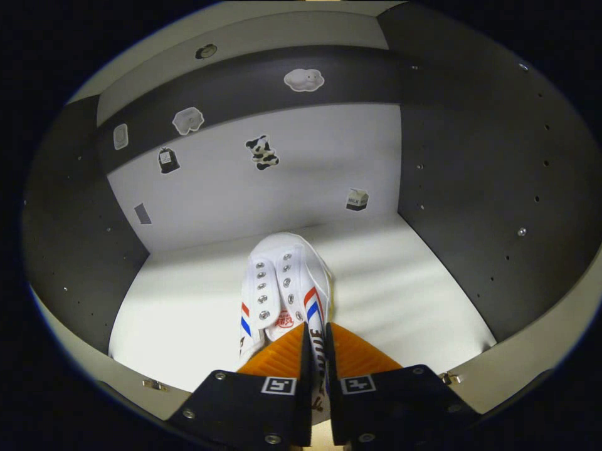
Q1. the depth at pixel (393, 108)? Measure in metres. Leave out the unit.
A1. 0.216

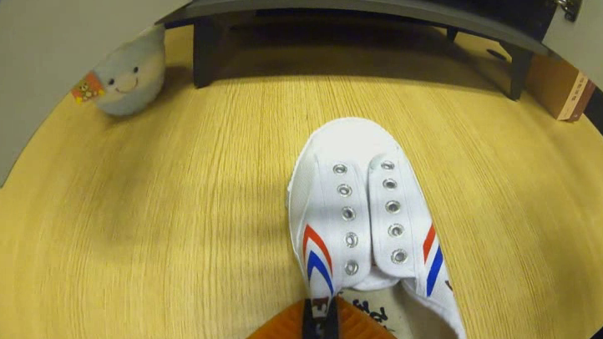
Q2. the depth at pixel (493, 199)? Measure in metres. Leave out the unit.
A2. 0.226

